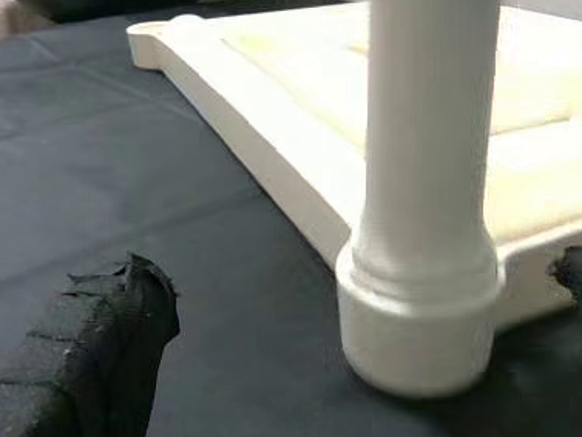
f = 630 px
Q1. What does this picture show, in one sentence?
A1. It shows a pale, leg-like post at the corner of a light-coloured panel on a dark surface, with black gripper fingers at the edges.

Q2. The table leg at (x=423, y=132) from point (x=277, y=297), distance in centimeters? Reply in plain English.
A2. ~12.6 centimetres

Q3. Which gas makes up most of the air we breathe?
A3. Nitrogen

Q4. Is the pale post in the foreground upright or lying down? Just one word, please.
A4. Upright

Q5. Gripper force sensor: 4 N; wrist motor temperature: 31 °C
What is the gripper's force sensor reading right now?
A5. 4 N

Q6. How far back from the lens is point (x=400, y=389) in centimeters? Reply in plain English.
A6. Its depth is about 20.5 centimetres.

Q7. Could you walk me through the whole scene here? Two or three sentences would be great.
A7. A smooth, pale post with a thicker rounded base stands in the foreground, at the near corner of a flat, light-coloured panel with a raised rim. The panel lies on a dark, slightly creased surface. Rough black gripper fingers poke in at the left and right edges.

